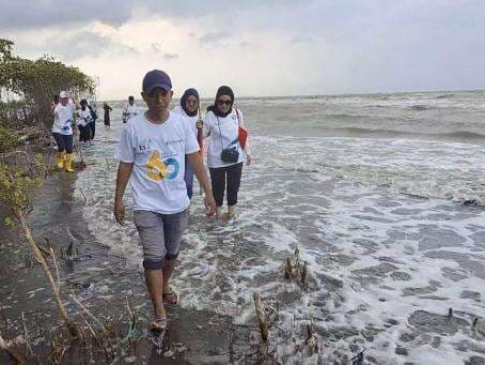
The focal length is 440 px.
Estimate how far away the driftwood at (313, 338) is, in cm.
293.2
